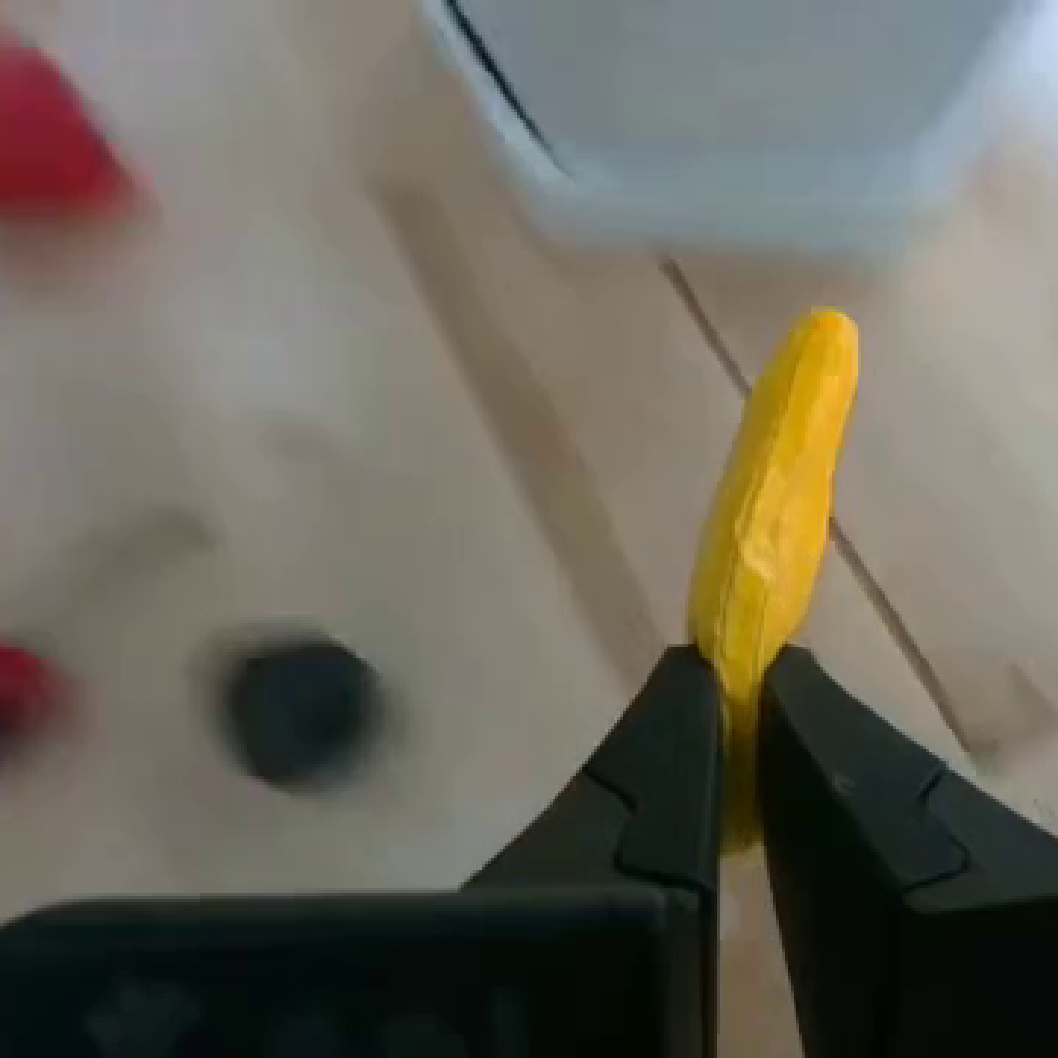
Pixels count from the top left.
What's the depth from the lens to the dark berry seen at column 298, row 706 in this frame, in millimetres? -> 142 millimetres
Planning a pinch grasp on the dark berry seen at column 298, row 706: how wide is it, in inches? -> 1.0 inches
